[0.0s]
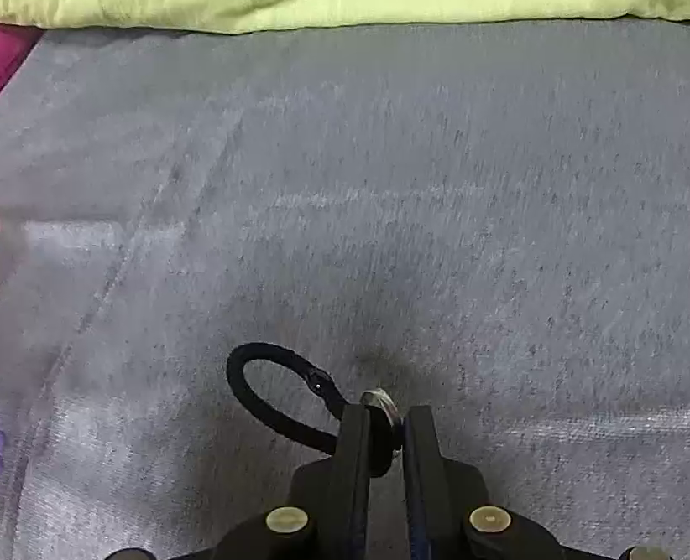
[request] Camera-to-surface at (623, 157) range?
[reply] 23.0 cm
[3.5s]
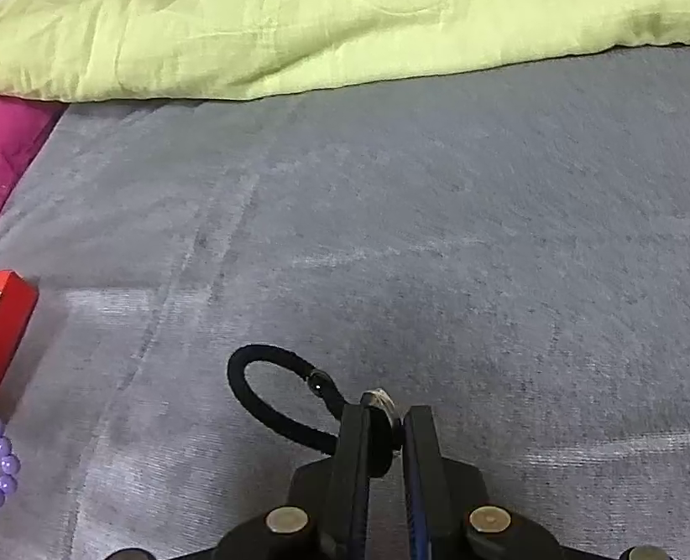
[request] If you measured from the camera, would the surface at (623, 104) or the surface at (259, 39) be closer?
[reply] the surface at (623, 104)
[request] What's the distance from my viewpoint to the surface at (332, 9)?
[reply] 37.5 cm
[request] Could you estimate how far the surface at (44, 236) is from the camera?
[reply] 40.8 cm
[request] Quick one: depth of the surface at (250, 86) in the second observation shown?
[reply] 43.0 cm
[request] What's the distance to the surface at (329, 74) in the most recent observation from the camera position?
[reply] 40.2 cm
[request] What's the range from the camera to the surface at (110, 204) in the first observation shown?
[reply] 29.1 cm
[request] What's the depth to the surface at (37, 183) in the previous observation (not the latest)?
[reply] 32.8 cm
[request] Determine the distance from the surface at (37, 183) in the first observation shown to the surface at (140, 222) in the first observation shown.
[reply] 12.9 cm
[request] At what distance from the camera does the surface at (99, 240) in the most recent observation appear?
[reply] 37.1 cm
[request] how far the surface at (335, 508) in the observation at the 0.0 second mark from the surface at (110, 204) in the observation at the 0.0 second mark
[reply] 26.9 cm
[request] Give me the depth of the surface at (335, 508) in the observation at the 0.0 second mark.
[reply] 7.8 cm
